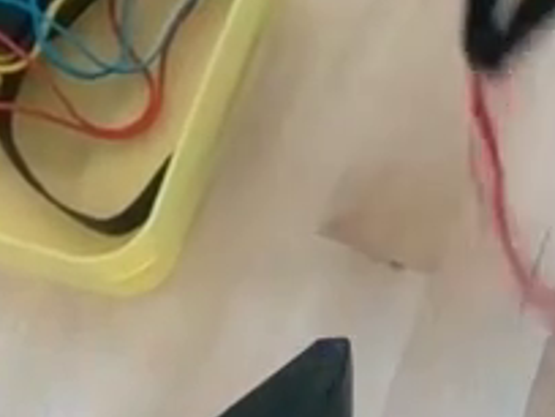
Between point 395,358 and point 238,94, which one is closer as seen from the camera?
point 395,358

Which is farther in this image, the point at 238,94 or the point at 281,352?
the point at 238,94

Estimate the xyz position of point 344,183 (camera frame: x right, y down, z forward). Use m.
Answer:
(0.026, -0.009, 0.328)

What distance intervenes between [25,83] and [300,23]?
0.106m

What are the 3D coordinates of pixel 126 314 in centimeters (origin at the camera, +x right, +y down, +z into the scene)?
(-5.0, 3.7, 31.4)

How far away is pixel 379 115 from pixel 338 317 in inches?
3.18

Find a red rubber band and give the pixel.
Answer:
(501, 216)

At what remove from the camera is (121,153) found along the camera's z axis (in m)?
0.335

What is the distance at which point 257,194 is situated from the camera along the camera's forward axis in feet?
1.077

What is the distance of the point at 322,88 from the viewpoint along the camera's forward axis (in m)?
0.343

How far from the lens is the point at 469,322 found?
1.007 ft

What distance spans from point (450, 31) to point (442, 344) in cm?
12.8

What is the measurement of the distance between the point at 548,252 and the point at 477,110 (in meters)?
0.062

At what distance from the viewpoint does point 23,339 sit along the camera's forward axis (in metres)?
0.313

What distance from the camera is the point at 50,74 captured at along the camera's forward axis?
34.7cm

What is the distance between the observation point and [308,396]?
86 mm

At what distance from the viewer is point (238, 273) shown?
1.042 feet

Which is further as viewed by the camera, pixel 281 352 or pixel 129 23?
pixel 129 23
